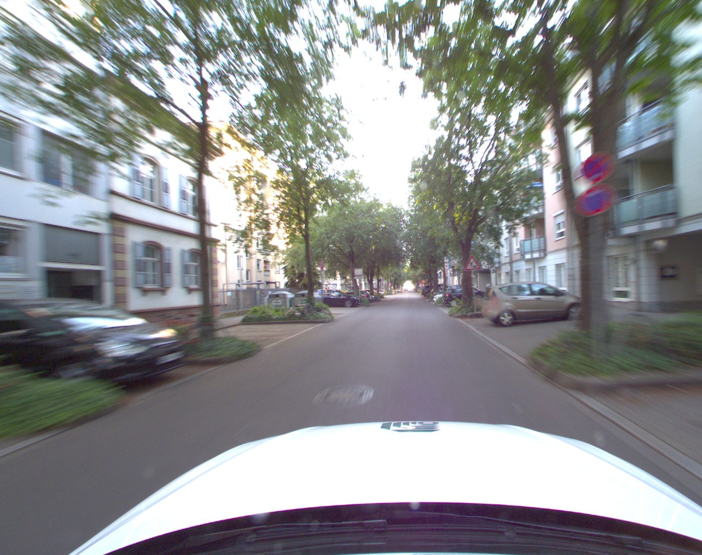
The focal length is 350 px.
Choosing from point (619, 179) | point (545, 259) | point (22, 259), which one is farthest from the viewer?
point (545, 259)

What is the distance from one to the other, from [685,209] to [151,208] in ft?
66.5

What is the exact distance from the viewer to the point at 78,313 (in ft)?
23.4

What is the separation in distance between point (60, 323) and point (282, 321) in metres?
12.3

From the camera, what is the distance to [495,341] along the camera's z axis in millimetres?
9405

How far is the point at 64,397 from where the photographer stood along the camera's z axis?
207 inches

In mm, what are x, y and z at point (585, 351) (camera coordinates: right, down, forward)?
(3678, 1151, 5004)

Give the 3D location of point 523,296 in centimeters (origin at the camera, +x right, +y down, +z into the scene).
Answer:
(642, 70, 1218)

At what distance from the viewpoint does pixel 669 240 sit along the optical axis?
463 inches

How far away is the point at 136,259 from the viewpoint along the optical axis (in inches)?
618

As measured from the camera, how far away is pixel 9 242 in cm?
1211

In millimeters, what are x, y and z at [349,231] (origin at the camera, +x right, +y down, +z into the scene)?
(113, -3909, 30917)

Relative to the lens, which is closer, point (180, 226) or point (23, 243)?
point (23, 243)

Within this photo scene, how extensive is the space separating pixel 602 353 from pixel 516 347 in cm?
337

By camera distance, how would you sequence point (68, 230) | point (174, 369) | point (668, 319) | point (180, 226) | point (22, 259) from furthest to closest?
point (180, 226), point (68, 230), point (22, 259), point (174, 369), point (668, 319)

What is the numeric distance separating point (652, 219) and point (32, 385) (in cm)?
1592

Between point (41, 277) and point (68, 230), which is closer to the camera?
point (41, 277)

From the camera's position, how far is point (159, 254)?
17192 millimetres

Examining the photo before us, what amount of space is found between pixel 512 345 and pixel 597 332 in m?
3.47

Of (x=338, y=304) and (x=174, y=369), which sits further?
(x=338, y=304)

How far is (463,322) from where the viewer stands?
1513cm

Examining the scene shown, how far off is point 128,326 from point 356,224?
2376cm

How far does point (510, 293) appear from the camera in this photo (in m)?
12.3
